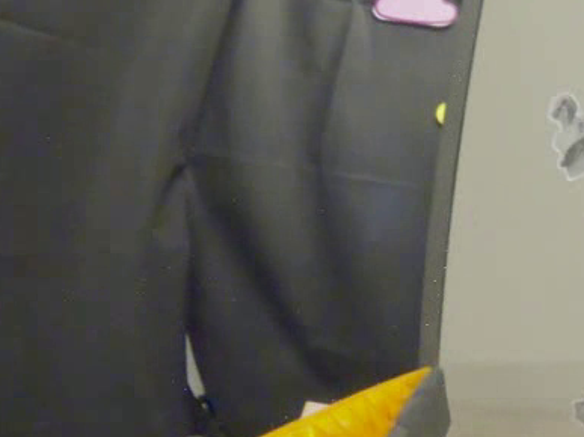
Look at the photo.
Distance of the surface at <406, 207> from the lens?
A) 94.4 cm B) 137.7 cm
A) 94.4 cm

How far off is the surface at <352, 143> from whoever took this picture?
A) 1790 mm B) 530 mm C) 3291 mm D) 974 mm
D) 974 mm

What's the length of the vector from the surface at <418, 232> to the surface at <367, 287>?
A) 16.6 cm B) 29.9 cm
A) 16.6 cm

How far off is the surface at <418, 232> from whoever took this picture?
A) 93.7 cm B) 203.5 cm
A) 93.7 cm

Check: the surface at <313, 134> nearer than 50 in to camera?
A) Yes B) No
A) Yes

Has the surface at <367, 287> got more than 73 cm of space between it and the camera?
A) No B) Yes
B) Yes

